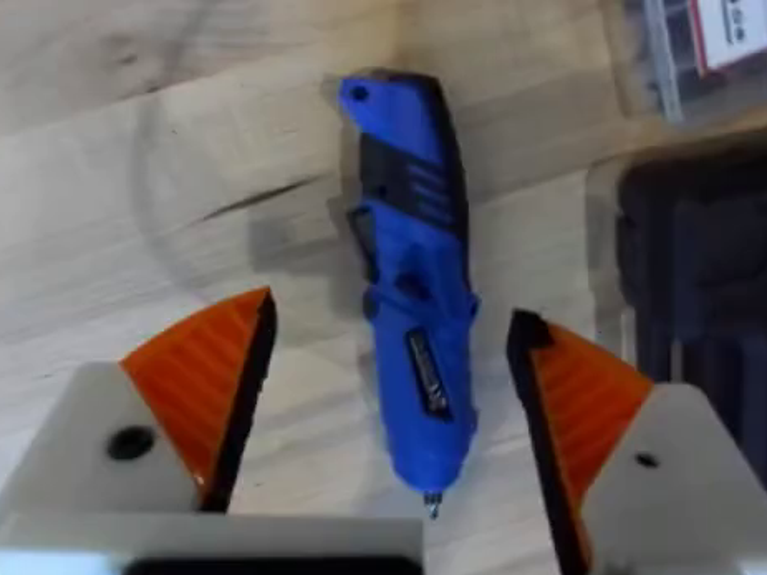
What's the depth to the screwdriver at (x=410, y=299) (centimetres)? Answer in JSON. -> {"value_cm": 27.2}
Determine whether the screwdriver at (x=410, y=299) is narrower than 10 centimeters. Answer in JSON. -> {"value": true}
